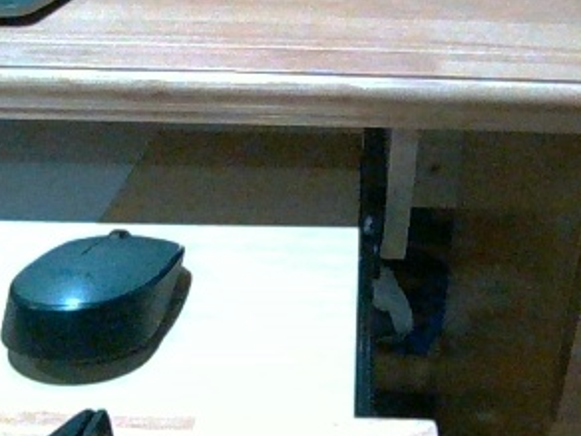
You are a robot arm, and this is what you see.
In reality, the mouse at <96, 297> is 61 millimeters wide.
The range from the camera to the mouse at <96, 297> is 295 millimeters.
